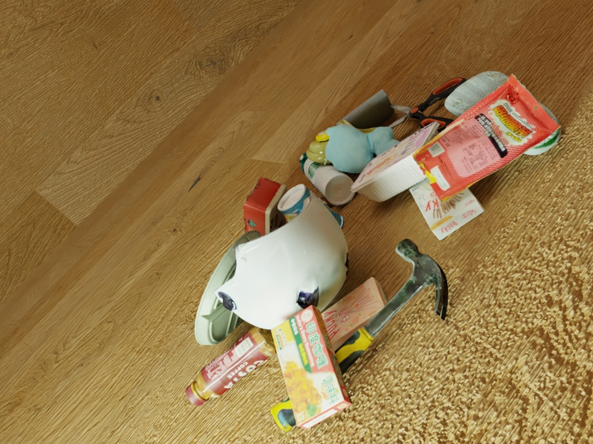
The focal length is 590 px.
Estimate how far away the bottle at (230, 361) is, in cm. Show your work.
Edges: (188, 400), (271, 334)
Actual size ≈ 18.1 cm
Apparent size = √((271 - 188)² + (400 - 334)²) = 106 px
Depth = focal length × actual size / apparent size = 590 × 18.1 / 106 = 100.7 cm
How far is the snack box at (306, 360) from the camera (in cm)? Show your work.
Edges: (288, 318), (322, 421)
Actual size ≈ 15.2 cm
Apparent size = √((322 - 288)² + (421 - 318)²) = 108 px
Depth = focal length × actual size / apparent size = 590 × 15.2 / 108 = 83.0 cm
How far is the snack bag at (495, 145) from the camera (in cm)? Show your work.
Edges: (426, 177), (543, 105)
Actual size ≈ 21.6 cm
Apparent size = √((543 - 426)² + (177 - 105)²) = 137 px
Depth = focal length × actual size / apparent size = 590 × 21.6 / 137 = 93.0 cm
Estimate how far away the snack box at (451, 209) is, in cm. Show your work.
Edges: (425, 179), (458, 229)
Actual size ≈ 9.9 cm
Apparent size = √((458 - 425)² + (229 - 179)²) = 60 px
Depth = focal length × actual size / apparent size = 590 × 9.9 / 60 = 97.3 cm
